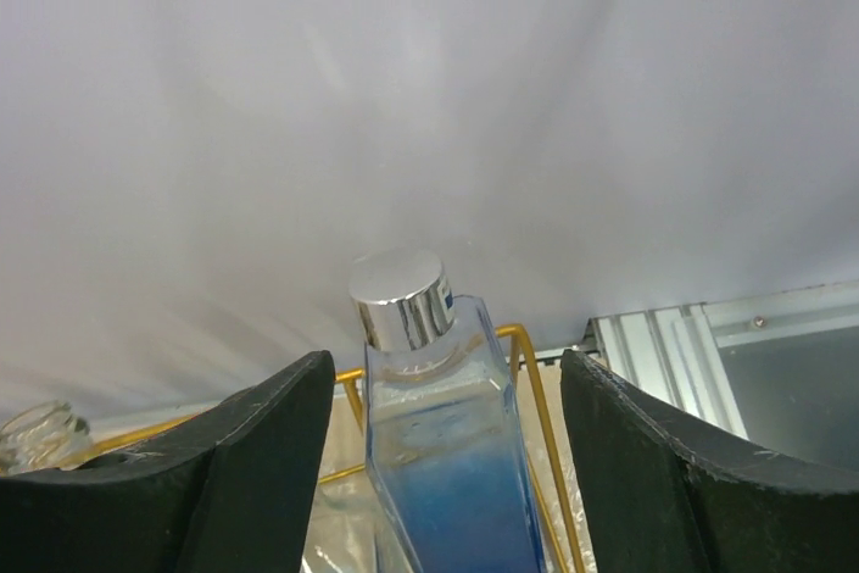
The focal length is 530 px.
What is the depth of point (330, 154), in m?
0.242
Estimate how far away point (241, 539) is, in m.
0.088
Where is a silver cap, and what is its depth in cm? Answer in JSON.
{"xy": [399, 279], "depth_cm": 17.0}
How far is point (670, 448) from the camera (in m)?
0.080
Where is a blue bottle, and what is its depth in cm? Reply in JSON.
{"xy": [445, 457], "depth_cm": 19.4}
